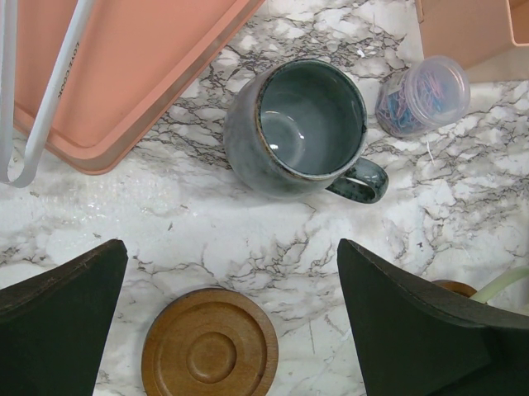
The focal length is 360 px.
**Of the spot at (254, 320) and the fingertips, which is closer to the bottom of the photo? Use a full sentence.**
The spot at (254, 320) is nearer the bottom of the photo than the fingertips.

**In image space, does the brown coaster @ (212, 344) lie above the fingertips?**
No.

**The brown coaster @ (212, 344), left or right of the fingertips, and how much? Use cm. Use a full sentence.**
Compared with the fingertips, the brown coaster @ (212, 344) sits off to the side by 2.2 centimeters left.

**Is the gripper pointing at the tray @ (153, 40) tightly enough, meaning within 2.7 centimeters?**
no

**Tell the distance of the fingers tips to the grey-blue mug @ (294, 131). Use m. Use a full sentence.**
The grey-blue mug @ (294, 131) sits 0.187 meters from the gripper's fingertips.

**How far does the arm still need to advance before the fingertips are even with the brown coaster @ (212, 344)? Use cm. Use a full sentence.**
The approach depth from the fingertips to the brown coaster @ (212, 344) is about 1.6 centimeters.

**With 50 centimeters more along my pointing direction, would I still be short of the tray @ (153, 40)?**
no

